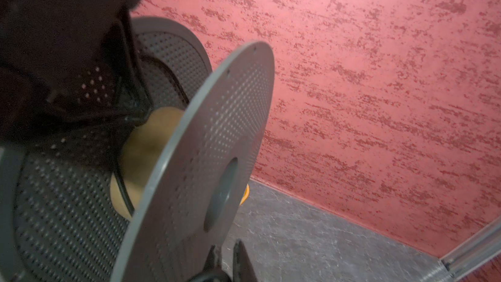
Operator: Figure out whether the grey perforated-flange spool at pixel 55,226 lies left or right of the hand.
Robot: The answer is left.
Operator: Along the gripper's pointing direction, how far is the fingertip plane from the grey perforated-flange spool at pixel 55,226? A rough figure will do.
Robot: 14 millimeters forward.
